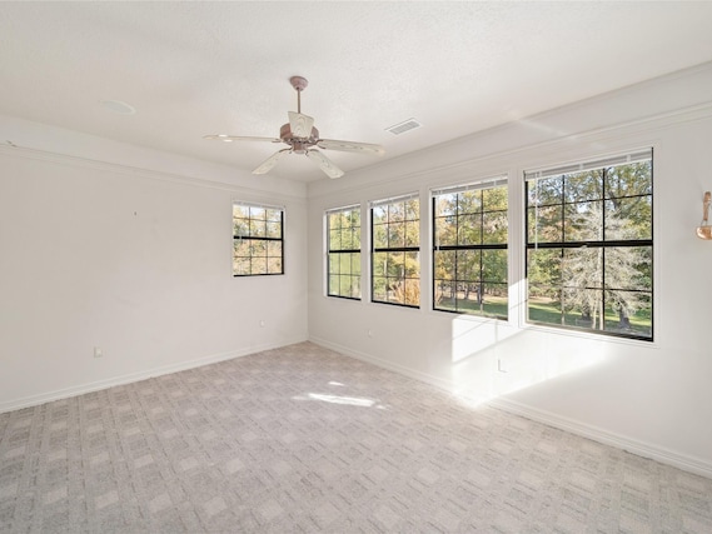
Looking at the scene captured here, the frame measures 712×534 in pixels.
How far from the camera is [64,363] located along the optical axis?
349 cm

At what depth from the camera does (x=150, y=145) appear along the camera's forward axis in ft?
12.7

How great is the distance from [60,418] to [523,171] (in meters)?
4.85

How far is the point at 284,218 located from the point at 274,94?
2909 millimetres

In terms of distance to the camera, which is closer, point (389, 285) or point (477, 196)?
point (477, 196)

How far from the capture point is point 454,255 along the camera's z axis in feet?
12.2

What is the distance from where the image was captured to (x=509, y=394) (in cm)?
315

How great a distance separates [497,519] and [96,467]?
2658 mm

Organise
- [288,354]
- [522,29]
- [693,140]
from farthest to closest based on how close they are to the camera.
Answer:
[288,354] → [693,140] → [522,29]

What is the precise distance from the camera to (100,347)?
3.70m

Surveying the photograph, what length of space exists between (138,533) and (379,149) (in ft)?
8.73

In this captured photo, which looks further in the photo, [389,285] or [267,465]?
[389,285]

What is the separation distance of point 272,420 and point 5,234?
3096mm

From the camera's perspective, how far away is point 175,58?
7.13 feet

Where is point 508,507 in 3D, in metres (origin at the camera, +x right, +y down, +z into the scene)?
(0.91, 1.43, 1.93)

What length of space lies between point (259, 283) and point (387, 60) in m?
3.76

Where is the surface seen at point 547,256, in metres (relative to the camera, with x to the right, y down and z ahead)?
(1.77, -0.09, 2.98)

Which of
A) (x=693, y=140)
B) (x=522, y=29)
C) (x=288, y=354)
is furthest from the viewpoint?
(x=288, y=354)

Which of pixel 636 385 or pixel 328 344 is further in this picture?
pixel 328 344

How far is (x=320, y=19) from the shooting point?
1.80 m

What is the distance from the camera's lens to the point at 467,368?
138 inches

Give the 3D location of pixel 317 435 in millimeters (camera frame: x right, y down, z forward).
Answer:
(-318, 1401, 2718)

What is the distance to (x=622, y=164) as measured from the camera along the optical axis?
2586mm
